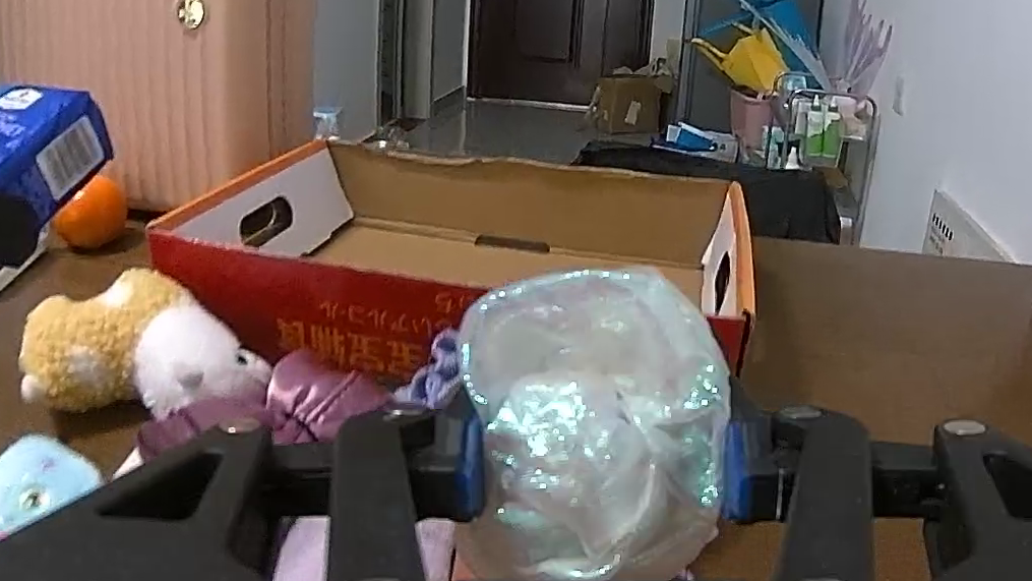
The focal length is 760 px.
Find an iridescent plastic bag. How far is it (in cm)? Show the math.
Pixel: (598, 386)
Edges: (484, 425), (724, 426)
Apparent span = √((724 − 484)² + (426 − 425)²) = 240 px
Physical span ≈ 3.6 cm
Depth = focal length × physical span ÷ apparent span = 760 × 3.6 ÷ 240 = 11.4 cm
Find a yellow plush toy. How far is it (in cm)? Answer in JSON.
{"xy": [140, 339], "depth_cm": 31.3}
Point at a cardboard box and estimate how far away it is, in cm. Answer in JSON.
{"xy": [349, 284], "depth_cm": 35.6}
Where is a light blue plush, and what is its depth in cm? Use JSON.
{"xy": [33, 477], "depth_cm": 21.1}
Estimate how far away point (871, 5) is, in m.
2.16
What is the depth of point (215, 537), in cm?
6.2
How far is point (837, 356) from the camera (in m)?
0.45
